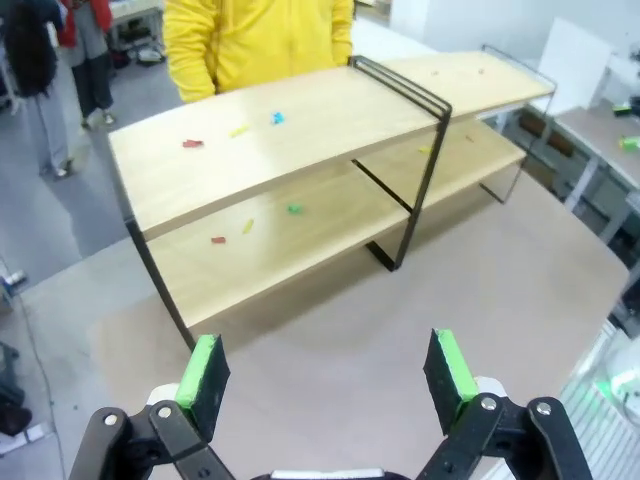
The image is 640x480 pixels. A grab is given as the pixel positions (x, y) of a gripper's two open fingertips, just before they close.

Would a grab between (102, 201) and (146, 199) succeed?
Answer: No

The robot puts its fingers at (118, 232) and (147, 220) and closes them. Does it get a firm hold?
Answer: Yes

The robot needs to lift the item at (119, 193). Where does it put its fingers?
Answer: [[111, 215], [142, 201]]

